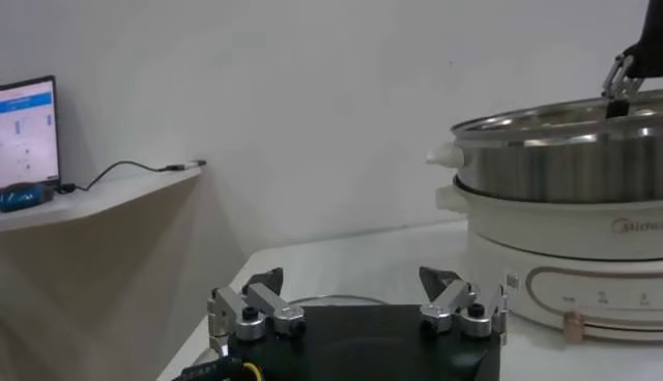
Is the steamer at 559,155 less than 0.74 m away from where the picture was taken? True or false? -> True.
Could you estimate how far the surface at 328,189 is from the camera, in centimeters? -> 74.4 cm.
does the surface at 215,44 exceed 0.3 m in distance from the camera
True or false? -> True.
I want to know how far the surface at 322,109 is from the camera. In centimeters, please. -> 70.9 cm.
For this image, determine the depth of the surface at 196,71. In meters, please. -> 0.720 m.
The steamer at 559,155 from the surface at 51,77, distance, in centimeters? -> 95.6 cm.
